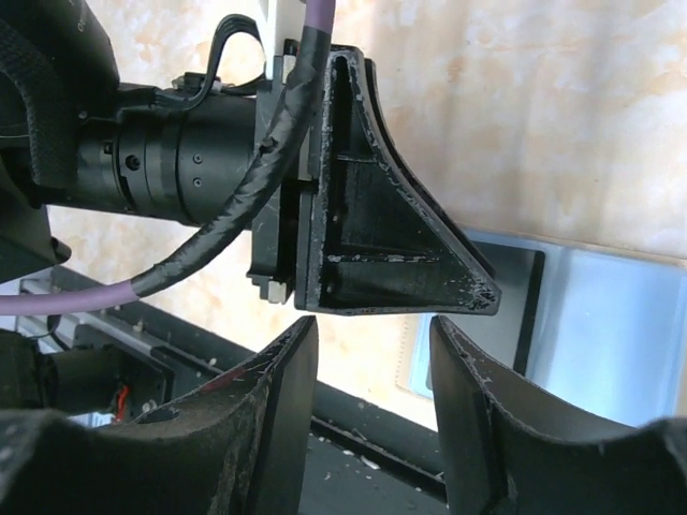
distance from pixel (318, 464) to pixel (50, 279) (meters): 0.506
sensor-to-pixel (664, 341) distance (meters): 0.186
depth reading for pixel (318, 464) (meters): 0.317
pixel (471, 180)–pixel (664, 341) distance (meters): 0.124
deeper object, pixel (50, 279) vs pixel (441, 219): pixel (50, 279)
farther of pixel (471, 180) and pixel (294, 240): pixel (471, 180)
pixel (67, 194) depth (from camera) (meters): 0.197
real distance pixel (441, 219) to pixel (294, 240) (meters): 0.063
